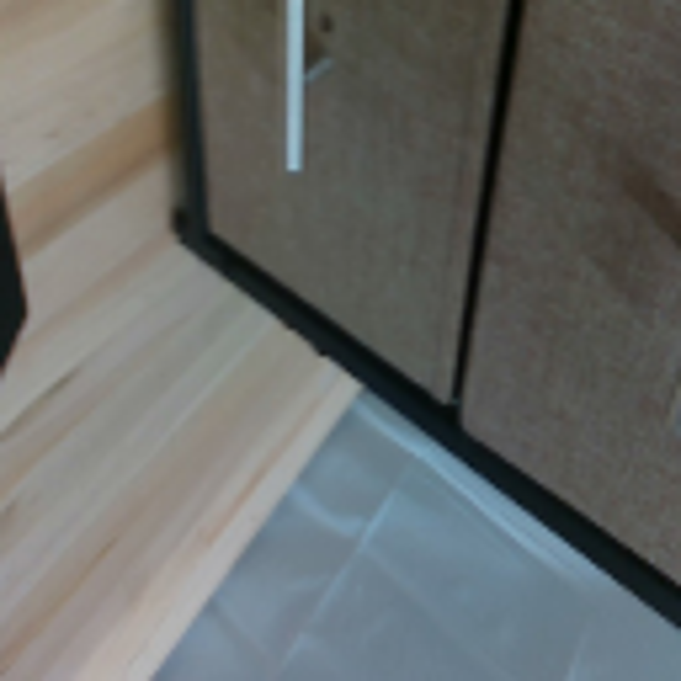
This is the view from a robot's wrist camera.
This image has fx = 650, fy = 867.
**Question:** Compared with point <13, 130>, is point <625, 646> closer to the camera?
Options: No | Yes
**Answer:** No

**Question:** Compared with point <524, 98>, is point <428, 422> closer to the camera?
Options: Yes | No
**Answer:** No

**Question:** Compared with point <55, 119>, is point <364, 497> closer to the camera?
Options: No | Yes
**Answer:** No

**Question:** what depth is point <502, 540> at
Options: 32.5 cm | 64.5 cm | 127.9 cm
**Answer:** 64.5 cm

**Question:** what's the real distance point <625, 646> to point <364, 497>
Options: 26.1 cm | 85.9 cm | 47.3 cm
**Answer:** 26.1 cm

